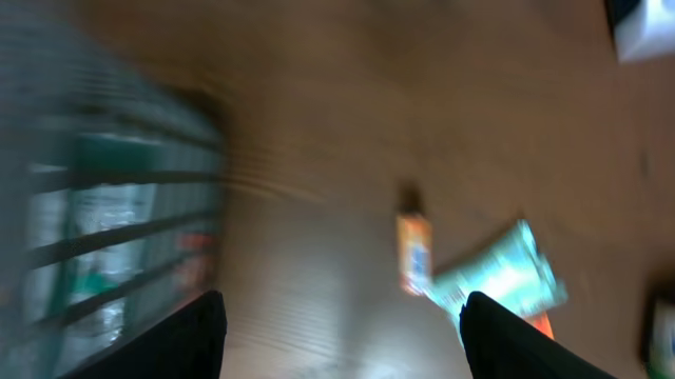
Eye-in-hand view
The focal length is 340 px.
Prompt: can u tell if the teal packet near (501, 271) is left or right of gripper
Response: The teal packet near (501, 271) lies to the gripper's right.

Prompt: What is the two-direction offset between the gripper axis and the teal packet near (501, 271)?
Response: To center the teal packet near (501, 271) on the tool axis, the gripper moves 0.18 meters right and 0.18 meters down.

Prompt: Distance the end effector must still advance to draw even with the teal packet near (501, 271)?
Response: The approach depth from the fingertips to the teal packet near (501, 271) is about 0.23 meters.

